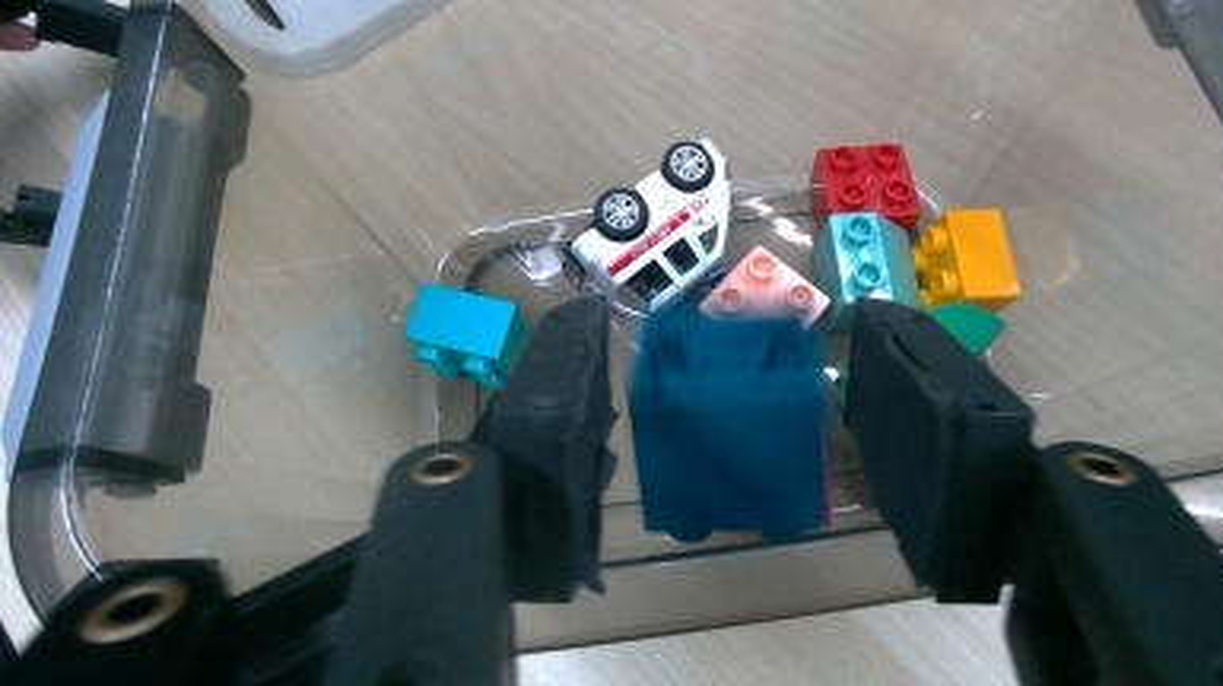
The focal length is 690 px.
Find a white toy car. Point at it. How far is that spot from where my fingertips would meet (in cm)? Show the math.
Where the fingertips would meet: pixel (726, 344), depth ~ 11.2 cm
White toy car: pixel (646, 249), depth ~ 21.6 cm
Forward = object depth - fingertip depth = 21.6 - 11.2 = 10.4 cm
Right of the fingertips ~ -1.7 cm
Down from the fingertips ~ -2.4 cm
Straight-line distance = sqrt(forward**2 + right**2 + down**2) = sqrt(10.4**2 + (-1.7)**2 + (-2.4)**2) = 10.8 cm
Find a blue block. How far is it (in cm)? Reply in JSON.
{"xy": [465, 328], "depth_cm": 21.5}
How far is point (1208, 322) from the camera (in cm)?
24.9
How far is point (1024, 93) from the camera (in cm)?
29.1
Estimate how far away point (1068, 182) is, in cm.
27.4
